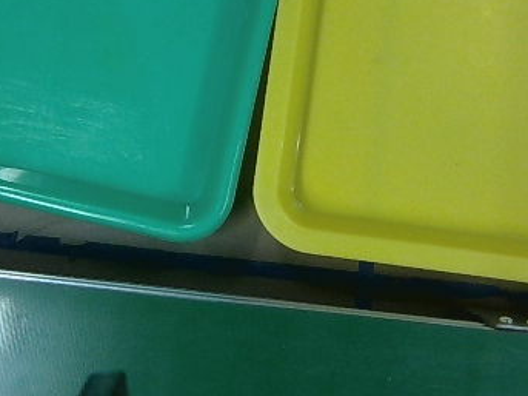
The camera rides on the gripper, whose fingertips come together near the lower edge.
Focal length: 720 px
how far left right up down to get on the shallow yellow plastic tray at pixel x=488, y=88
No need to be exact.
right by 11 cm and up by 5 cm

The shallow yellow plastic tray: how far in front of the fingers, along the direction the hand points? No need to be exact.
30 cm

